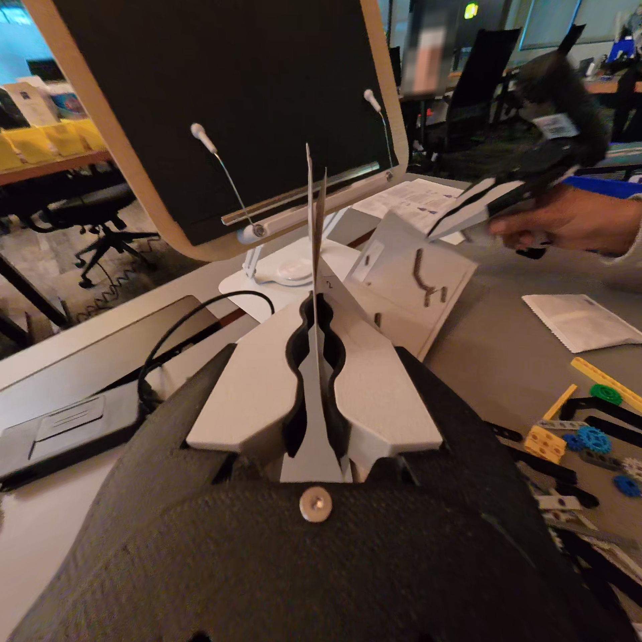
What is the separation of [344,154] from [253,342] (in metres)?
0.294

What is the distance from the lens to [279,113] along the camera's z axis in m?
0.262

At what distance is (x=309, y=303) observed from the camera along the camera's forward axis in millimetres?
122

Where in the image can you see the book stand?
(243,121)

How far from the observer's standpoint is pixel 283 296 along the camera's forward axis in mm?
404

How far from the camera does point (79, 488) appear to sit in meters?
0.237

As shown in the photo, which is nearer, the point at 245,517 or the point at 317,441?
the point at 245,517

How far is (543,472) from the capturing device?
0.210 meters

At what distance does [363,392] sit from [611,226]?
1.225ft

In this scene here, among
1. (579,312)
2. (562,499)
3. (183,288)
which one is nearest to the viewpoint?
(562,499)

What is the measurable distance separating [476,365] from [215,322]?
13.12 inches

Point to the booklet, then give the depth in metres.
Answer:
(410, 278), 0.320 metres

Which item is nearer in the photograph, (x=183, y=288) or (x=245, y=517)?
(x=245, y=517)

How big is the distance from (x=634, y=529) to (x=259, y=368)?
284mm

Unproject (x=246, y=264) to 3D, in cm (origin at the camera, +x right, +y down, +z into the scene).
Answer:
(-10.9, -8.3, 39.8)

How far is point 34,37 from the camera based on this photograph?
11.149ft

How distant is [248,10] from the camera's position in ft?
0.787

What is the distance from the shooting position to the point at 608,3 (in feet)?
13.560

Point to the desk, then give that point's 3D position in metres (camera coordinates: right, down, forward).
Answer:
(521,330), at (0.237, 0.011, 0.319)

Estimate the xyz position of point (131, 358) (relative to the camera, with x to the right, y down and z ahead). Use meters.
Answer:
(-0.242, 0.048, 0.345)
